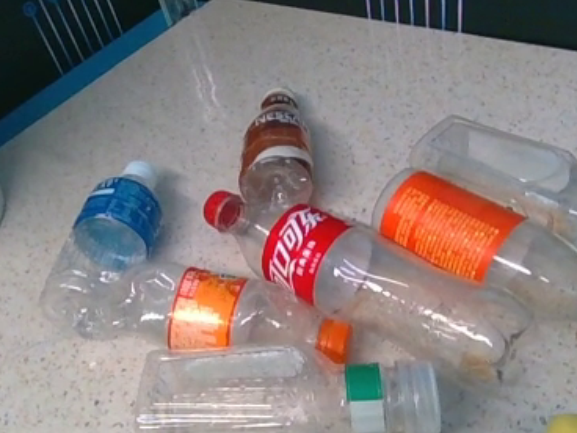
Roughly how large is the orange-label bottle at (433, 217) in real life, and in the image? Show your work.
Real size ~ 7.2 cm
Edges: (392, 197), (497, 250)
Size in pixels = sqrt((497 - 392)**2 + (250 - 197)**2) = 118 px
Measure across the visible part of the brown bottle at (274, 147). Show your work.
Real size ~ 5.1 cm
Edges: (243, 147), (309, 147)
Size in pixels = 309 - 243 = 66 px
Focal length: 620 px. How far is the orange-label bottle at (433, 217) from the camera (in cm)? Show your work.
Depth = focal length * real size / size in pixels = 620 * 7.2 / 118 = 37.8 cm
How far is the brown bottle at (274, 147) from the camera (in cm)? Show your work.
Depth = focal length * real size / size in pixels = 620 * 5.1 / 66 = 47.9 cm
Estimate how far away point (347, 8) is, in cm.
71.9
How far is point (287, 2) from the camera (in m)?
0.781
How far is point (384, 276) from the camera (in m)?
0.368
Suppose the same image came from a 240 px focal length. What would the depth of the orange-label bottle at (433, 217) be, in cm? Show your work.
Depth = focal length * real size / size in pixels = 240 * 7.2 / 118 = 14.6 cm
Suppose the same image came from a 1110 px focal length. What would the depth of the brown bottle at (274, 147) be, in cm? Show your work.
Depth = focal length * real size / size in pixels = 1110 * 5.1 / 66 = 85.8 cm
